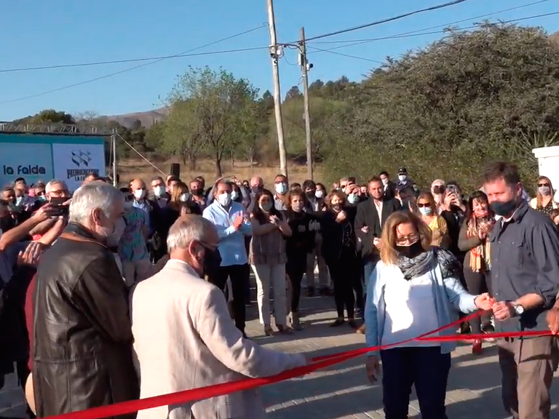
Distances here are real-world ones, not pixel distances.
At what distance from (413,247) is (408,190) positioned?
8562 millimetres

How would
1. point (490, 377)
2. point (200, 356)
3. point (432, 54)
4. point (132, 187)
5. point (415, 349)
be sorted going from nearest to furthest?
point (200, 356) < point (415, 349) < point (490, 377) < point (132, 187) < point (432, 54)

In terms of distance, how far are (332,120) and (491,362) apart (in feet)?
98.6

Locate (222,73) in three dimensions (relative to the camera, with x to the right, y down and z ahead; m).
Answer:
(-3.91, -9.29, 50.47)

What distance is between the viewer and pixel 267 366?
3.37 meters

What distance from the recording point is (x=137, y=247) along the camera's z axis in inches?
310

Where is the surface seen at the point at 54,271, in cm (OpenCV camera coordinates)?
(-107, 29, 351)

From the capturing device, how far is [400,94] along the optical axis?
27.8 meters

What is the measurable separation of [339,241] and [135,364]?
6633 mm

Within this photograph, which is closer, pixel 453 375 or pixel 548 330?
pixel 548 330

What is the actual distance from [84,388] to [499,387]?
15.3 feet

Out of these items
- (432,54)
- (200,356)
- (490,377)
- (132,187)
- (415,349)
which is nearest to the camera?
(200,356)

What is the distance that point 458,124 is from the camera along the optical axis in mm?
26325

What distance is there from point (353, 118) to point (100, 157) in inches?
522

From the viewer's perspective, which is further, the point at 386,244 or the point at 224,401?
the point at 386,244

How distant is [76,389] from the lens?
11.5ft

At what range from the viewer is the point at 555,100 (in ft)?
81.0

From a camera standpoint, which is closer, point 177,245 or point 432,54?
point 177,245

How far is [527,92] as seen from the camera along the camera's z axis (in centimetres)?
2489

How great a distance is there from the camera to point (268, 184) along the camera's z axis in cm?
4343

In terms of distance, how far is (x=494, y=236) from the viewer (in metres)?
5.07

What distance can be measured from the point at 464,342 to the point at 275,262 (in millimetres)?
2574

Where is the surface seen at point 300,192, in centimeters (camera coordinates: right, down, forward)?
(30, -24, 1047)
